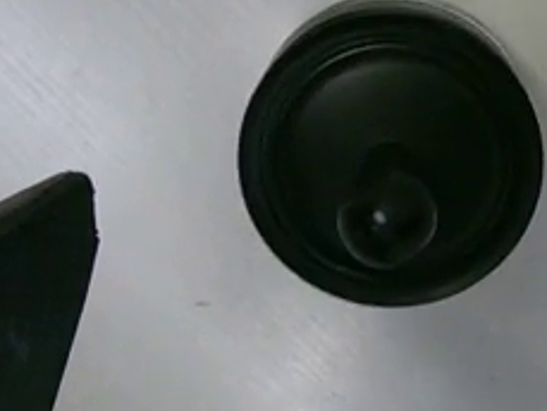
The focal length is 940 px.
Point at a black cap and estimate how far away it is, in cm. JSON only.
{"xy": [361, 118], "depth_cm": 18.1}
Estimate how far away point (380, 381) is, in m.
0.311
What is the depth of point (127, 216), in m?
0.303
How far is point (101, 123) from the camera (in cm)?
29.7
